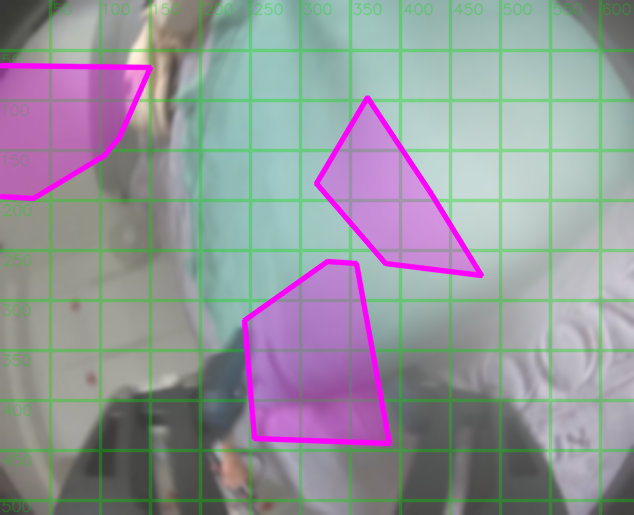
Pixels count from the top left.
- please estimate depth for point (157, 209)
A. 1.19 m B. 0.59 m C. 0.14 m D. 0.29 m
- A. 1.19 m
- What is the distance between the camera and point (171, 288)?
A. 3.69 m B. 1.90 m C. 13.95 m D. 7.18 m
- B. 1.90 m
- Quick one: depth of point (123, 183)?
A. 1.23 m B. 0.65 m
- A. 1.23 m
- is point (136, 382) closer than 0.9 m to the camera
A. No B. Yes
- A. No
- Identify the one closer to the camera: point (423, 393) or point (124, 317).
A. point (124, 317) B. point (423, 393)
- B. point (423, 393)
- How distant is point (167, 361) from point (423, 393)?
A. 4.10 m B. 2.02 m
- B. 2.02 m
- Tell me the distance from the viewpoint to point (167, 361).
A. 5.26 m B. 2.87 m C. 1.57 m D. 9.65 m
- C. 1.57 m
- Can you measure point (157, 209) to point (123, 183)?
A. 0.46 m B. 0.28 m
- A. 0.46 m
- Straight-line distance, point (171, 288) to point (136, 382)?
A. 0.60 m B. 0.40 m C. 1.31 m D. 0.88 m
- D. 0.88 m
